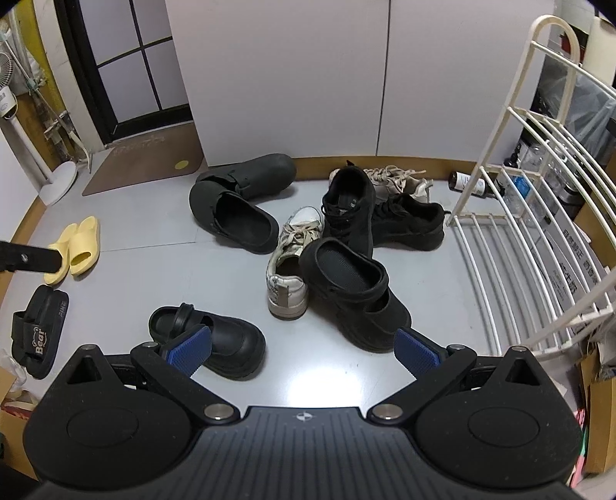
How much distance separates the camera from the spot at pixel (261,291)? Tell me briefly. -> Approximately 0.635 m.
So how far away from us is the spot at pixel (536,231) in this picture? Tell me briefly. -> Roughly 0.723 m.
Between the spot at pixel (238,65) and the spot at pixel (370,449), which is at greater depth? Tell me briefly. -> I think the spot at pixel (238,65).
